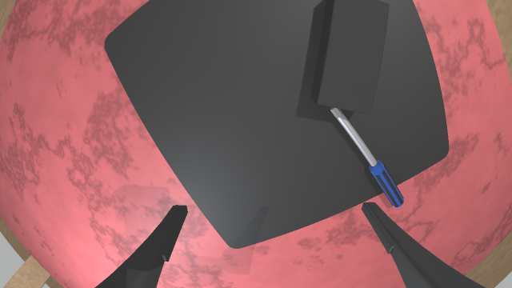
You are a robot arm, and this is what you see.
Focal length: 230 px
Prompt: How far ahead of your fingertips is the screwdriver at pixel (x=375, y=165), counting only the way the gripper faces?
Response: 10.0cm

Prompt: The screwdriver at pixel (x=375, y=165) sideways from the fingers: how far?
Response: right 11.0cm

